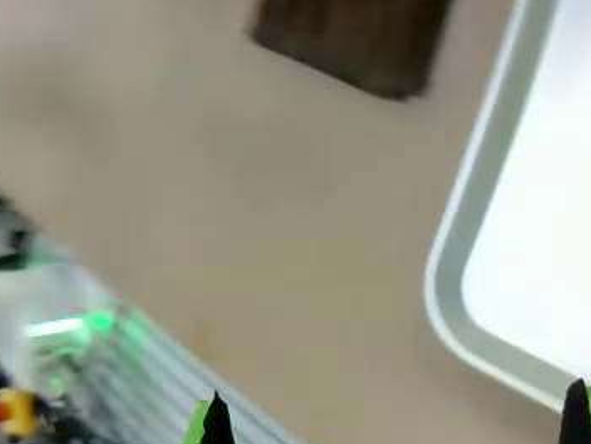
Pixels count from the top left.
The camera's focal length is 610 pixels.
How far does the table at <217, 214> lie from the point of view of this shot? 19.5 inches
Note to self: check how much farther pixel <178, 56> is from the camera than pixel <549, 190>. 7.4 inches
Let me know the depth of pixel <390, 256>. 15.8 inches
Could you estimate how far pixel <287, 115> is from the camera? 17.8 inches
